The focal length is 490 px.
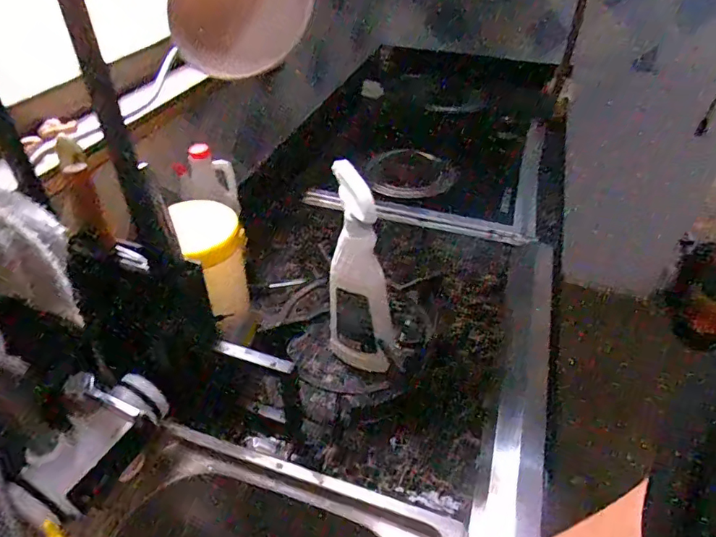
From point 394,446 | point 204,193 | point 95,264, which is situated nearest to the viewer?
point 95,264

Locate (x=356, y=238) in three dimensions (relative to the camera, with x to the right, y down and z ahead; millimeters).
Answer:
(-1, -34, 553)

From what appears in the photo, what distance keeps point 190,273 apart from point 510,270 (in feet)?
1.183

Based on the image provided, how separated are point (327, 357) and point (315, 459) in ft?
0.489

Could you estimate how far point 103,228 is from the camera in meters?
0.524

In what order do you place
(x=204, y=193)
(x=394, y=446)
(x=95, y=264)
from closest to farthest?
(x=95, y=264)
(x=394, y=446)
(x=204, y=193)

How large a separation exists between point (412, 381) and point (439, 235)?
189 mm

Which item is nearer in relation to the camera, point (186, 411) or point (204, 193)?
point (186, 411)

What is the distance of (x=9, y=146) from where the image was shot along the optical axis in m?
0.444

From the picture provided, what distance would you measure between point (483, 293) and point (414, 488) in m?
0.235

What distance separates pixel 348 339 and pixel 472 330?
16.8cm

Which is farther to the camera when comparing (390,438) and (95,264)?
(390,438)

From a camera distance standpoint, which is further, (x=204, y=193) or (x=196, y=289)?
(x=204, y=193)

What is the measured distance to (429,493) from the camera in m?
0.545

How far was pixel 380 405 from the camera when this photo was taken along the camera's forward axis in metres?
0.607

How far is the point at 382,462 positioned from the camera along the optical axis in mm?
577

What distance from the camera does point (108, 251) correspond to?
1.745 ft

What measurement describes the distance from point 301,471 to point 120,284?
293mm

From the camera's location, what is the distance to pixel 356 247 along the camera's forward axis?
560 millimetres

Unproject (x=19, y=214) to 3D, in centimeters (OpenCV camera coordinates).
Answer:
(-27.7, -4.4, 39.9)

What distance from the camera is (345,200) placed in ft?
1.740

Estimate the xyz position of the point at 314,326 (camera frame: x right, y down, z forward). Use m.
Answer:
(-0.065, 0.085, 0.724)

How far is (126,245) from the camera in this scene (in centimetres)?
53.3
